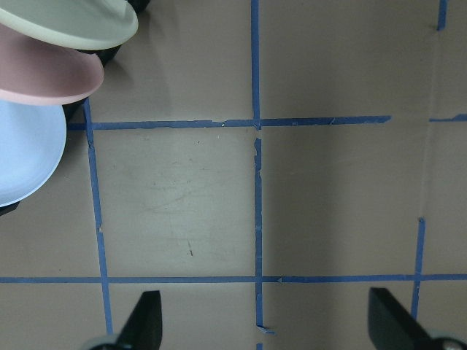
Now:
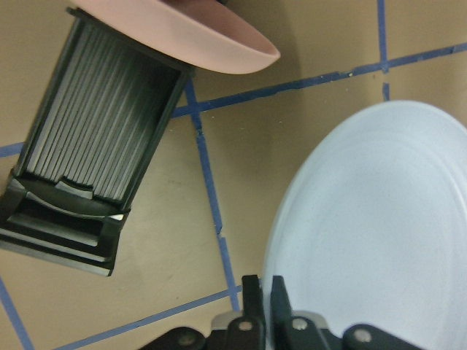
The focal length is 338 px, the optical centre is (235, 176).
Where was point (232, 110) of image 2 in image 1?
[118, 134]
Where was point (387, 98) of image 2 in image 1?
[259, 152]
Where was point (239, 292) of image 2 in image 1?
[110, 283]
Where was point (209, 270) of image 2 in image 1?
[86, 256]
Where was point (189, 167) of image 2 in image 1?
[80, 170]
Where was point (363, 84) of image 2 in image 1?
[234, 135]
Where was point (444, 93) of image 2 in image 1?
[322, 158]
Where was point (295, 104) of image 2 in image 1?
[170, 140]
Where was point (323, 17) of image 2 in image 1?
[201, 75]
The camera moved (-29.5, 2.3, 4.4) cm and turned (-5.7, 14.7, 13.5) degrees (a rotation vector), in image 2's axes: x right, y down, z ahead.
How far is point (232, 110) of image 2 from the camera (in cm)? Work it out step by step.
Same point in image 1: (118, 134)
Lens distortion: small
With the camera's turn undone = (118, 134) rotated by (5.7, -14.7, -13.5) degrees = (-6, 136)
Parallax in x = -6 - 232 = -238 px
Pixels from centre = -6 - 235 = -241 px
Depth = (focal length · move right - pixels from centre · move ahead) / parallax = (338 · (-29.5) - (-241) · 4.4) / (-238) = (-9971 - (-1060.4)) / (-238) = -8910.6 / (-238) = 37.4 cm
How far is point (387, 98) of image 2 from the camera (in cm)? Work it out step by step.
Same point in image 1: (259, 152)
Lens distortion: small
With the camera's turn undone = (259, 152) rotated by (5.7, -14.7, -13.5) degrees = (161, 123)
Parallax in x = 161 - 387 = -226 px
Pixels from centre = 161 - 235 = -74 px
Depth = (focal length · move right - pixels from centre · move ahead) / parallax = (338 · (-29.5) - (-74) · 4.4) / (-226) = (-9971 - (-325.6)) / (-226) = -9645.4 / (-226) = 42.7 cm
